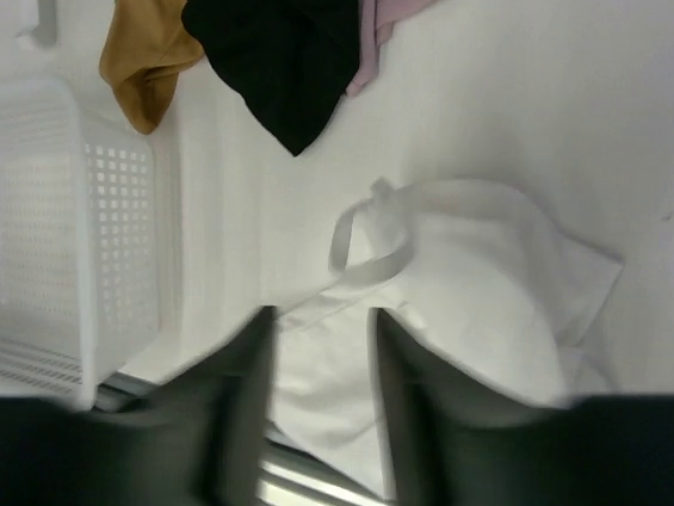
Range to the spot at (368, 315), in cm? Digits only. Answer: 34.7
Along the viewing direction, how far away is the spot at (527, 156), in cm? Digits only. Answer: 28.9
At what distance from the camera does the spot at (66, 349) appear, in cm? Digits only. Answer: 48.8
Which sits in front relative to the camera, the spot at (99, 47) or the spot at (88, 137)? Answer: spot at (88, 137)
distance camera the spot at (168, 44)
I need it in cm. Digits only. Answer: 38.1
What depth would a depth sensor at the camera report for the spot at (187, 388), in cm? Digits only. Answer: 8.2
